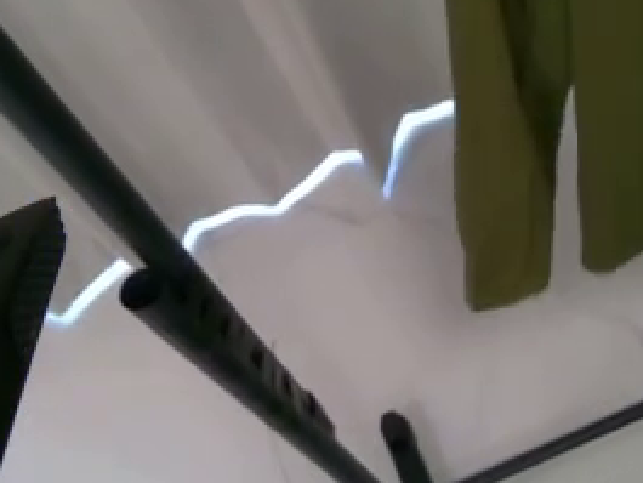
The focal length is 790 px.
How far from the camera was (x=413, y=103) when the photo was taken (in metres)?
1.308

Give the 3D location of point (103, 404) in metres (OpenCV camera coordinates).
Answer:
(-0.353, 0.264, 1.267)

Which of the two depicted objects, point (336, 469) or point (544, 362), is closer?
point (336, 469)

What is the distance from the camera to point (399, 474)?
103.5 cm

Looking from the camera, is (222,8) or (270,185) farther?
(270,185)

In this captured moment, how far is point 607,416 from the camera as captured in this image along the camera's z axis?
1.012m

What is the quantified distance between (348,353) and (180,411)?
0.907 ft

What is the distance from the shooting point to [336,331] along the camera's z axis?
121.1 cm

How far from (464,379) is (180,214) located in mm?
550

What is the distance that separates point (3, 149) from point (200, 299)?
787 mm

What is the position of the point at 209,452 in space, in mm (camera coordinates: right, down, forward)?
(-165, 313, 1165)

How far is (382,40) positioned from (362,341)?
45.2cm

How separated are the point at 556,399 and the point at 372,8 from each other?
23.54 inches

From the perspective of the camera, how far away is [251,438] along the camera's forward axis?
45.51 inches

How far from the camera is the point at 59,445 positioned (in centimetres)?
125.6

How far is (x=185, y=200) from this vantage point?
1320 millimetres

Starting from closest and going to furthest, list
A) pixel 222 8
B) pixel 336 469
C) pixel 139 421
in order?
pixel 336 469, pixel 222 8, pixel 139 421

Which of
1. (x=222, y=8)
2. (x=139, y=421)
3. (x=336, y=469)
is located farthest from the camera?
(x=139, y=421)

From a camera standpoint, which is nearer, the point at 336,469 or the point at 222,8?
the point at 336,469

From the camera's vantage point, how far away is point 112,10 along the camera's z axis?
1003mm

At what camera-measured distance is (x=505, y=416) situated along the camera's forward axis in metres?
1.057

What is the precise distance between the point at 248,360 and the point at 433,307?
72.8 centimetres

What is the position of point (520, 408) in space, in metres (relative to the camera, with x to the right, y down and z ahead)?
(0.265, 0.223, 1.057)
